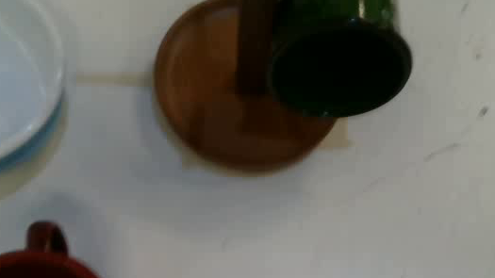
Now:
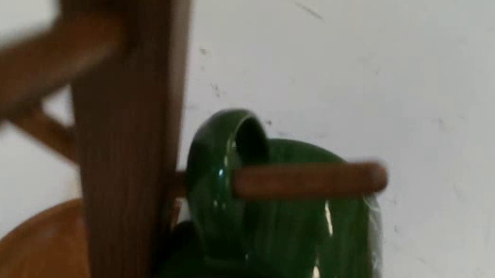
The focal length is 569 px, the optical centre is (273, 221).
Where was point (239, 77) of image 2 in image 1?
out of view
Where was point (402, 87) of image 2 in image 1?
out of view
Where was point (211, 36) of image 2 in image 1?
out of view
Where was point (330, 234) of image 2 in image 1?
out of view
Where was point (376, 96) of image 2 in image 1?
out of view
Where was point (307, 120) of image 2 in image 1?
out of view
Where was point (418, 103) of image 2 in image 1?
out of view
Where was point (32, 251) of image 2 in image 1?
[179, 46]
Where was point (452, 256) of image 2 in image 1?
out of view
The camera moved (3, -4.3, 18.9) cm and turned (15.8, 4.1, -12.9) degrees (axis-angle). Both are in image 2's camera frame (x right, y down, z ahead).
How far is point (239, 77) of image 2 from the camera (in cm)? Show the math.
Same point in image 1: out of view, so can't triangulate
Estimated depth ≈ 39.1 cm
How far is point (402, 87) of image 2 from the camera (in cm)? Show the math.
Same point in image 1: out of view, so can't triangulate
Estimated depth ≈ 42.2 cm
